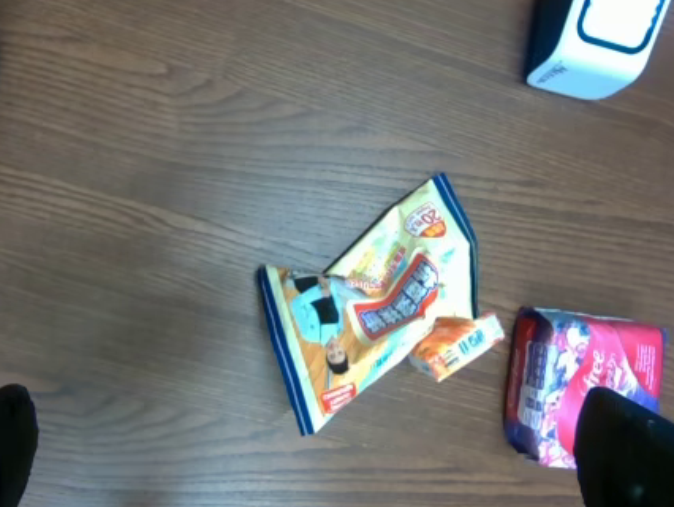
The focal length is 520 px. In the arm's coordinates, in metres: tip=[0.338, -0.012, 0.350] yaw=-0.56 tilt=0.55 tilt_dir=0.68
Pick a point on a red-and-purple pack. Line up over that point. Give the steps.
Red-and-purple pack: at (578, 352)
Spot straight below the gripper: (215, 295)
Error right in the picture ≈ 0.306 m
Error up in the picture ≈ -0.046 m
Picture right, in the arm's axes = (cos(yaw), sin(yaw)) = (cos(-0.56), sin(-0.56)) = (0.847, -0.531)
Picture up, in the arm's axes = (-sin(yaw), cos(yaw)) = (0.531, 0.847)
Move = error right * picture right + error up * picture up = 0.306 * (0.847, -0.531) + (-0.046) * (0.531, 0.847) = (0.235, -0.201) m
New position = tip + move = (0.338, -0.012) + (0.235, -0.201) = (0.573, -0.213) m
Length of the move = sqrt(0.235^2 + (-0.201)^2) = 0.309 m
Lined up before moving (within 0.02 m)? 0.309 >= 0.02, so no
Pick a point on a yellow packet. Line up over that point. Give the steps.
Yellow packet: at (350, 314)
Spot straight below the gripper: (215, 295)
Error right in the picture ≈ 0.106 m
Error up in the picture ≈ -0.013 m
Picture right, in the arm's axes = (cos(yaw), sin(yaw)) = (cos(-0.56), sin(-0.56)) = (0.847, -0.531)
Picture up, in the arm's axes = (-sin(yaw), cos(yaw)) = (0.531, 0.847)
Move = error right * picture right + error up * picture up = 0.106 * (0.847, -0.531) + (-0.013) * (0.531, 0.847) = (0.083, -0.067) m
New position = tip + move = (0.338, -0.012) + (0.083, -0.067) = (0.421, -0.079) m
Length of the move = sqrt(0.083^2 + (-0.067)^2) = 0.107 m
Lined up before moving (within 0.02 m)? 0.107 >= 0.02, so no
